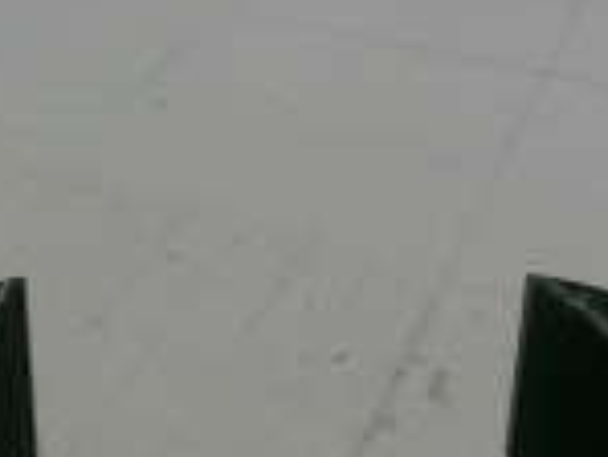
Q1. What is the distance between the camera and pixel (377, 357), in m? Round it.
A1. approximately 0.23m

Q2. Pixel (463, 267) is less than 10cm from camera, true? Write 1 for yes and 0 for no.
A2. 0

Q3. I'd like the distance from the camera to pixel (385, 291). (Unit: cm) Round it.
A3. approximately 25cm

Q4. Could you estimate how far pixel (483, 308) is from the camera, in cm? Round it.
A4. approximately 24cm

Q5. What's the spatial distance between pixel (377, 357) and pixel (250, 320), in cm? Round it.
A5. approximately 3cm

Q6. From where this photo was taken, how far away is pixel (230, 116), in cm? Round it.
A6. approximately 31cm

